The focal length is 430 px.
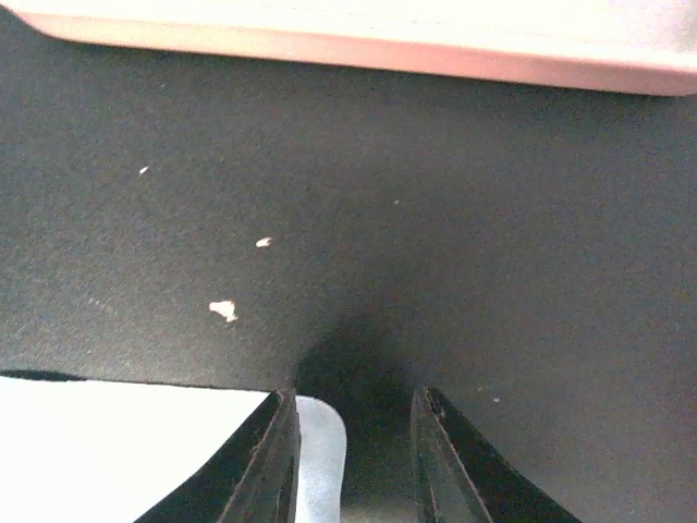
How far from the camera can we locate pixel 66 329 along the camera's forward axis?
0.098 m

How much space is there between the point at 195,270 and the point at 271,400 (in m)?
0.035

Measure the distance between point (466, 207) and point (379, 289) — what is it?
0.028 meters

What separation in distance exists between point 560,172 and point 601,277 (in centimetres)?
2.7

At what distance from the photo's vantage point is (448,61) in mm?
88

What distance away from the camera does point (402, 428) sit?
0.330 ft

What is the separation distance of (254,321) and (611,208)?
8.8 centimetres

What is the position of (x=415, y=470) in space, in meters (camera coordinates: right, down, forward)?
(0.016, 0.047, 0.096)

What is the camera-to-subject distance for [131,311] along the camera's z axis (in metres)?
0.098

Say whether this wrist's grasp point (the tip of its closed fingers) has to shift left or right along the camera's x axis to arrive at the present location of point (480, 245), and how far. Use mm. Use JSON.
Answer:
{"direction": "right", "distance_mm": 29}

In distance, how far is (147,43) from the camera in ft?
0.297

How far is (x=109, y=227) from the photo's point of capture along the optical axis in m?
0.098

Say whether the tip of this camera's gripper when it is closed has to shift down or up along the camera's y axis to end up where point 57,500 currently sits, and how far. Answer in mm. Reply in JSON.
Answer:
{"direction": "down", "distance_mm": 23}

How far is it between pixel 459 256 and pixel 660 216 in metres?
0.049

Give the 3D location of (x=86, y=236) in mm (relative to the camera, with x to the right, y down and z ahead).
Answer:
(-59, -6, 98)

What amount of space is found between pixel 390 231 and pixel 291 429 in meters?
0.048

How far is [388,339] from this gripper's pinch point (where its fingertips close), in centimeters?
1.8

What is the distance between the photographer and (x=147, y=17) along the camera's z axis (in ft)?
0.269

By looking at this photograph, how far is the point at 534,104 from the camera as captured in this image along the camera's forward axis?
98 mm

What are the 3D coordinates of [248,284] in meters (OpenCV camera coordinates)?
(-0.022, 0.005, 0.099)

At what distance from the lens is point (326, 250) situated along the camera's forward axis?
0.099 metres

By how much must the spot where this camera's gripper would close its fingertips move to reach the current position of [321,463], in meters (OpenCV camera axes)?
(-0.008, 0.014, 0.005)
